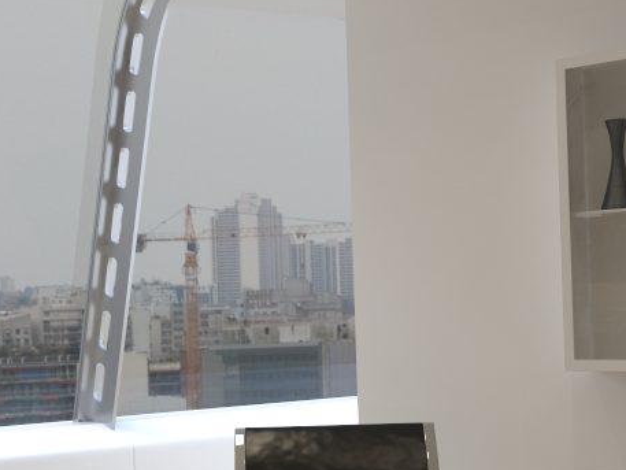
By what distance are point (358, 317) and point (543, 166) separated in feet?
2.85

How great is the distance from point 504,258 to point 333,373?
394cm

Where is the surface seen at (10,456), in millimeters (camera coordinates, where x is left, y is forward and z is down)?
(1493, 5884, 1094)

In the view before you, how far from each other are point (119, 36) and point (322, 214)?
1.79 m

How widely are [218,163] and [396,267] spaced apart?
2.85 meters

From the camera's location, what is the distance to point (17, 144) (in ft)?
20.1

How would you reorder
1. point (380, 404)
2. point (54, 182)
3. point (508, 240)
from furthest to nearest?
point (54, 182) > point (380, 404) > point (508, 240)

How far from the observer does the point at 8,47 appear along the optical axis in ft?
19.6

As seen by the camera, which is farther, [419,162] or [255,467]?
[419,162]

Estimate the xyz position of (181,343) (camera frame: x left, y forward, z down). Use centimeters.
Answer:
(76, 700, 63)

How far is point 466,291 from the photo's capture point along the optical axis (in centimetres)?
403

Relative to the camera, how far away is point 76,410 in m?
6.66

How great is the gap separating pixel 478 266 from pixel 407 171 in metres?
0.43

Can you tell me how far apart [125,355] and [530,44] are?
11.8 ft

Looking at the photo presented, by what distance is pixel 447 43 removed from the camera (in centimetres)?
411

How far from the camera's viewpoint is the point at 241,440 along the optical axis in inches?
147

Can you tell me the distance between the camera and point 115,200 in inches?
253

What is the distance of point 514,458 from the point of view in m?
3.90

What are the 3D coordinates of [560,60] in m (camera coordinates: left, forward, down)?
(-0.73, 3.66, -0.51)

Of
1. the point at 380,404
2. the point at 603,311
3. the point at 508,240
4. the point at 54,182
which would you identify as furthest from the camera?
the point at 54,182

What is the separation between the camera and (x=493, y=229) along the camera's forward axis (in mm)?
3977

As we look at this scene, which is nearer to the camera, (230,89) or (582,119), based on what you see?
(582,119)

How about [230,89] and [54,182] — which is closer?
[54,182]
